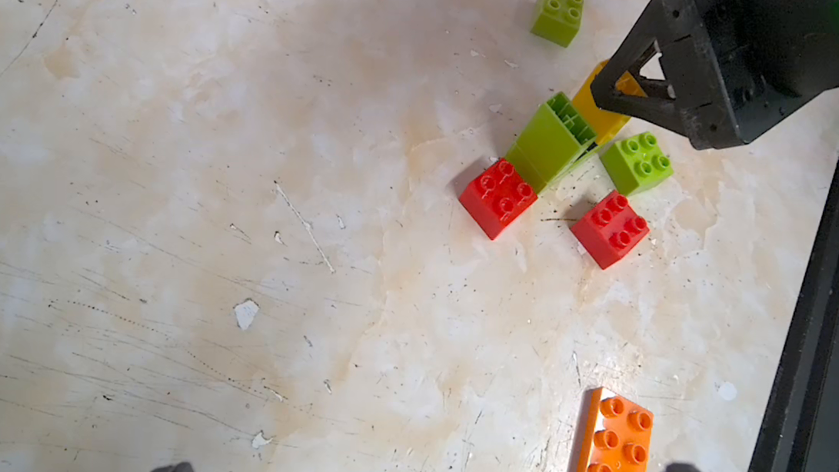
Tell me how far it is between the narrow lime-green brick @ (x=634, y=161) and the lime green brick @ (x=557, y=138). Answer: 0.082 m
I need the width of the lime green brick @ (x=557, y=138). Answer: 0.045 m
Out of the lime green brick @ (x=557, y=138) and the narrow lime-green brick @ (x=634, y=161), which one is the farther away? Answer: The narrow lime-green brick
